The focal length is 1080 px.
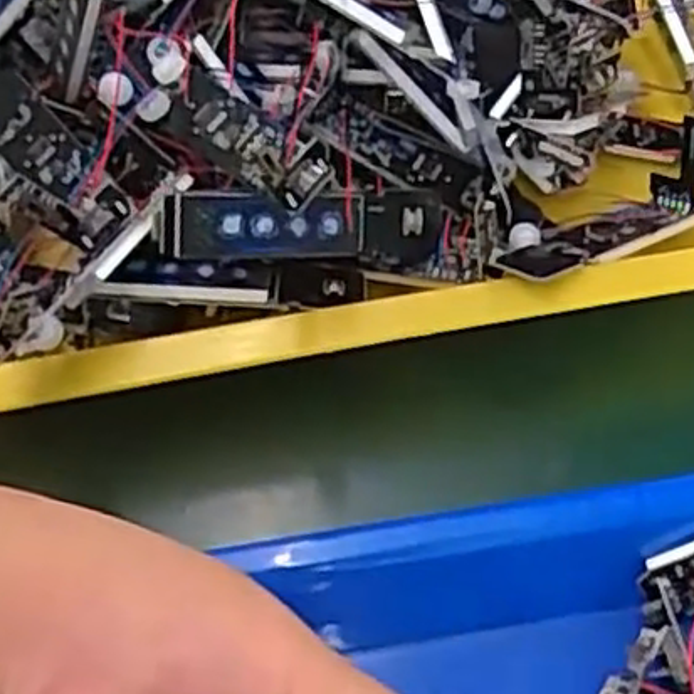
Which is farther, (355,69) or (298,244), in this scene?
(355,69)

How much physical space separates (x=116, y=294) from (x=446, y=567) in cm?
11.3

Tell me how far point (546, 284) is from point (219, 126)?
0.325 ft

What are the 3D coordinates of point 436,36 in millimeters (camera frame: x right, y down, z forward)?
(26, -91, 306)

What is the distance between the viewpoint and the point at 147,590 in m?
0.156

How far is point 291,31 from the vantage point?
1.181 ft

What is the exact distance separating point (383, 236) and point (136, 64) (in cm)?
8.6

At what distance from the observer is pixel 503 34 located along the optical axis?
1.093 feet

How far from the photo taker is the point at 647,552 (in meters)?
0.255

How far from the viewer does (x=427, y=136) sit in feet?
1.054

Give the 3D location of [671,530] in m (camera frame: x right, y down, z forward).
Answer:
(0.076, 0.042, 0.254)

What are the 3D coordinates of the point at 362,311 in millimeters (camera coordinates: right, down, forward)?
(4, -10, 290)

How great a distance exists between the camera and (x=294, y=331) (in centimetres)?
28.7

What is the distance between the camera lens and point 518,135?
12.34 inches

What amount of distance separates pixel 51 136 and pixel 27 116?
0.043ft

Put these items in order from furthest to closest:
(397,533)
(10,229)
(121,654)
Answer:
(10,229) → (397,533) → (121,654)

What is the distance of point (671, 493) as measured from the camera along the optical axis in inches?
10.02

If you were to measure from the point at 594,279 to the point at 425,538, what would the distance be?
8.7cm

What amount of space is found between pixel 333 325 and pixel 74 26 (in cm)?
12.1

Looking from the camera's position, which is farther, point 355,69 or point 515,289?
point 355,69

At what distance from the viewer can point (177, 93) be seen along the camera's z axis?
301mm

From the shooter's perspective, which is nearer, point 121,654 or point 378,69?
point 121,654

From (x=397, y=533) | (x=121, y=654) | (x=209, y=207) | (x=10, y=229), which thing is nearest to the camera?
(x=121, y=654)
